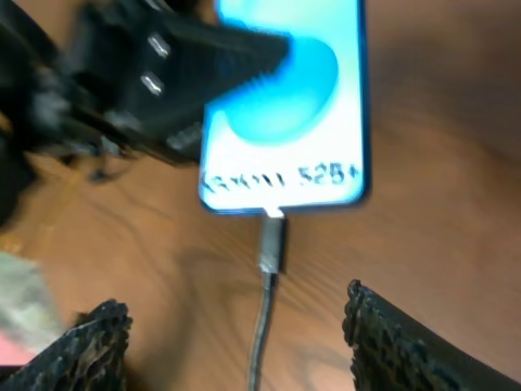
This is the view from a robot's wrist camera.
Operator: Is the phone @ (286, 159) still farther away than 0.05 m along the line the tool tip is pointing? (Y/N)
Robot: Y
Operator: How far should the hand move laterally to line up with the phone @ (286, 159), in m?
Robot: right 0.026 m
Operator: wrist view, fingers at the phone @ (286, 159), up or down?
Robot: up
